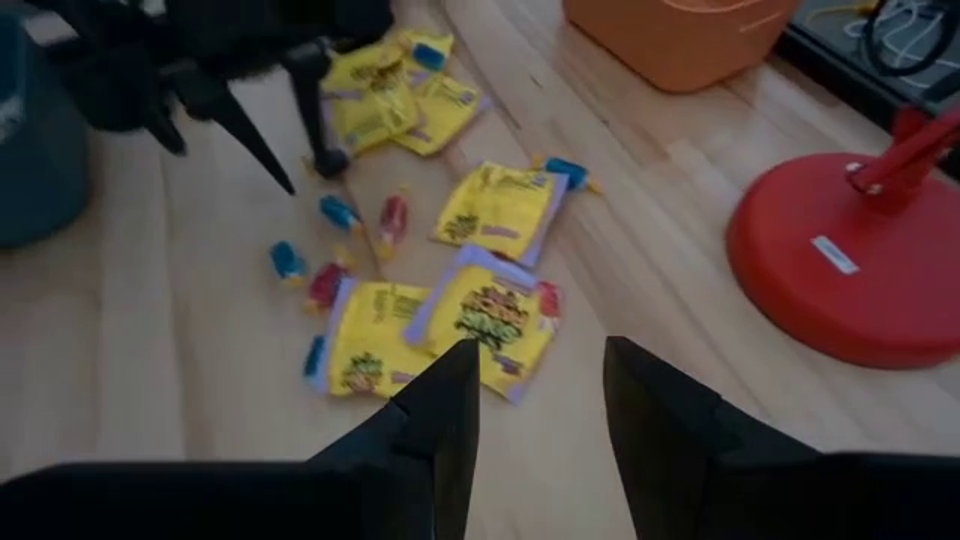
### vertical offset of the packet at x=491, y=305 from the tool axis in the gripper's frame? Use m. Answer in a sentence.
Shift 0.065 meters down.

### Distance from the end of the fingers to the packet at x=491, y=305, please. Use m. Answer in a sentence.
The gap is 0.184 meters.

